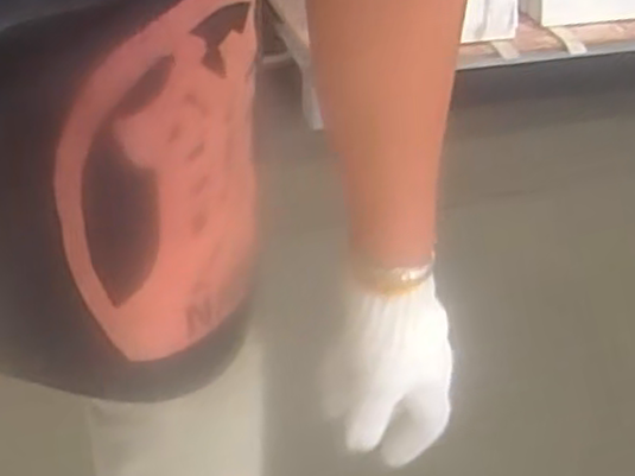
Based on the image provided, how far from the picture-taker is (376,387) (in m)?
0.528

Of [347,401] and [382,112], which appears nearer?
[382,112]

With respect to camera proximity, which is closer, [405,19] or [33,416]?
[405,19]

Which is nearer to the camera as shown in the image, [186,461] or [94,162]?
[94,162]

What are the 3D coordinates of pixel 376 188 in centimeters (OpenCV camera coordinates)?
(3.3, -2.7, 46.8)

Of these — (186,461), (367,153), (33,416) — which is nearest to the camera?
(367,153)

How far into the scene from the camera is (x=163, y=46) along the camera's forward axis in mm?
467

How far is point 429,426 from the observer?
56.0 cm

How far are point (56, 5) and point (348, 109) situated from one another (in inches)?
6.55

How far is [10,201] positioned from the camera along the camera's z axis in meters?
0.550

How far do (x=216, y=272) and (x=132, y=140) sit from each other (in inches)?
4.25

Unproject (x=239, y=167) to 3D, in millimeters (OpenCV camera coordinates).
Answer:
(-49, -45, 547)

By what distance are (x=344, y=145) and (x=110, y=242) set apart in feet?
0.488

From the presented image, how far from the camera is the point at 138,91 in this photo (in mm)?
475

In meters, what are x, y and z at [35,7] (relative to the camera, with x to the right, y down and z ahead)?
(-0.150, -0.123, 0.470)

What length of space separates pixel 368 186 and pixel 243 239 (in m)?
0.123

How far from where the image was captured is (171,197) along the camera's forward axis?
509 millimetres

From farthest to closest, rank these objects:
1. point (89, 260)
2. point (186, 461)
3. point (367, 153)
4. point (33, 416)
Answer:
1. point (33, 416)
2. point (186, 461)
3. point (89, 260)
4. point (367, 153)

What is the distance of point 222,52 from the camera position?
1.670 ft

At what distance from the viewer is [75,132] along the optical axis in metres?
0.485

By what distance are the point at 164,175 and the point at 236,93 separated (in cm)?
7.2

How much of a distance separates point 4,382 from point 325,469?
355 millimetres

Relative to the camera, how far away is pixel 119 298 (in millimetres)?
524
